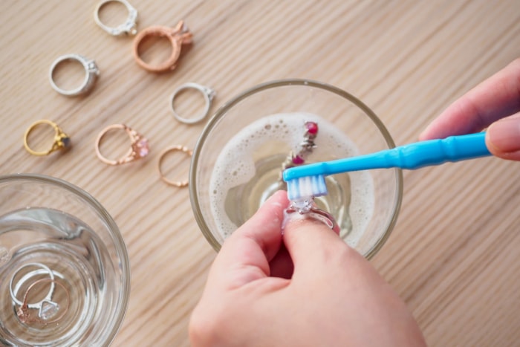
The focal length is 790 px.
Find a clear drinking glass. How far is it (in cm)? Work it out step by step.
Pixel: (273, 139)
Opposite edges: (194, 151), (400, 172)
Size in pixels = sqrt((400 - 194)^2 + (172 - 151)^2) = 207 px
True size ≈ 10.2 cm
Depth = focal length * true size / size in pixels = 790 * 10.2 / 207 = 38.9 cm
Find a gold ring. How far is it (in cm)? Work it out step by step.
Pixel: (134, 147)
Opposite edges: (96, 145), (148, 146)
Size in pixels = sqrt((148 - 96)^2 + (146 - 145)^2) = 52 px
True size ≈ 2.6 cm
Depth = focal length * true size / size in pixels = 790 * 2.6 / 52 = 39.5 cm
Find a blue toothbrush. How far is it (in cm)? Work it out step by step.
Pixel: (384, 159)
Opposite edges: (286, 181), (485, 141)
Size in pixels = sqrt((485 - 286)^2 + (181 - 141)^2) = 203 px
True size ≈ 7.9 cm
Depth = focal length * true size / size in pixels = 790 * 7.9 / 203 = 30.7 cm
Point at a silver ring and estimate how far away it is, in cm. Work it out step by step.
Pixel: (316, 215)
Opposite edges: (287, 208), (336, 224)
Size in pixels = sqrt((336 - 287)^2 + (224 - 208)^2) = 52 px
True size ≈ 2.2 cm
Depth = focal length * true size / size in pixels = 790 * 2.2 / 52 = 33.4 cm
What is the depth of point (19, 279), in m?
0.389
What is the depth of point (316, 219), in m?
0.335
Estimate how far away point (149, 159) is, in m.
0.403
